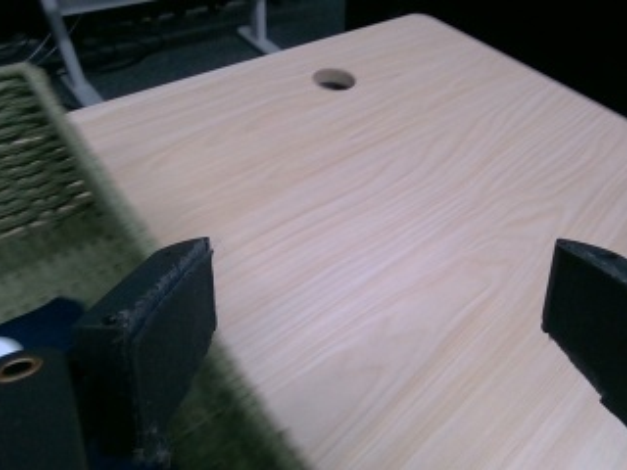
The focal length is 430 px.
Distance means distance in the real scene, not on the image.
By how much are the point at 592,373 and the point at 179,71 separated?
6.158ft

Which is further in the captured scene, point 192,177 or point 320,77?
point 320,77

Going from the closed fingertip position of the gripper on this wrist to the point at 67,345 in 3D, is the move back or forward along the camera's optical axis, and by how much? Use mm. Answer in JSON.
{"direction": "forward", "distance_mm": 98}

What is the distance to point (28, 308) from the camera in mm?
277

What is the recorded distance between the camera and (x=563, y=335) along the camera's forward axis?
0.089 metres

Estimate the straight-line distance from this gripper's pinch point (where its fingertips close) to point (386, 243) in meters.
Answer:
0.225

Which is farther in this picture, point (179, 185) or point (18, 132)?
point (179, 185)

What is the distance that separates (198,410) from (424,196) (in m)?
0.246

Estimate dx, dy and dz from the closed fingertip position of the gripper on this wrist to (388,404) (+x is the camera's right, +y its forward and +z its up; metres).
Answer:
(0.028, 0.140, -0.094)

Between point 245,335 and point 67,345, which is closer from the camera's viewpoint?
point 67,345

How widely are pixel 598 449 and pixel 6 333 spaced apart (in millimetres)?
328

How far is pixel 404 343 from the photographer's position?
278 millimetres

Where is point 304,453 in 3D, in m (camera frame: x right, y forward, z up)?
(-0.004, 0.234, -0.120)

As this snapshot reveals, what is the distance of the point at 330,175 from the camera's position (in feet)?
1.253

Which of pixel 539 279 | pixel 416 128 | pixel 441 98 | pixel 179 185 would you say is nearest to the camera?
pixel 539 279

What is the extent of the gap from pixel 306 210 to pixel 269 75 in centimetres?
21.3

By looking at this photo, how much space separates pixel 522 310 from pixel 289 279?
17.1cm

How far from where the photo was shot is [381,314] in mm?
292

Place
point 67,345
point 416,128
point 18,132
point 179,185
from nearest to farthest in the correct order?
point 67,345 → point 18,132 → point 179,185 → point 416,128

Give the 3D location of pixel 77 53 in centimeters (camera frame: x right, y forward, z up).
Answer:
(-92.9, 173.9, 71.6)

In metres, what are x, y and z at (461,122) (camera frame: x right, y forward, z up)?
(0.161, 0.451, 0.122)

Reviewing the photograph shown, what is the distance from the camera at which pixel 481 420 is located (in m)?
0.249

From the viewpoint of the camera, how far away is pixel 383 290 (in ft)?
0.997

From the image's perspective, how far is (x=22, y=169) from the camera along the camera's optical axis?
0.283 m

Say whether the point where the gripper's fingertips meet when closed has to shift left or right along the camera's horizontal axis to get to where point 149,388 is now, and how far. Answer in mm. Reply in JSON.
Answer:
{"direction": "left", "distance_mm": 44}

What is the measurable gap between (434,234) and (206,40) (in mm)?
1867

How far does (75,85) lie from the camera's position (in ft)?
4.978
